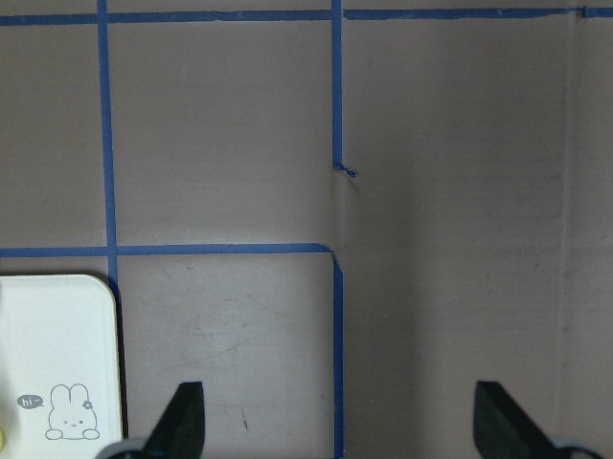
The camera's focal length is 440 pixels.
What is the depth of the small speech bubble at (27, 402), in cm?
49.3
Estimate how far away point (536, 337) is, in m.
0.480
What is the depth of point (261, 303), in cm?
47.7
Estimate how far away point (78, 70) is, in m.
0.458
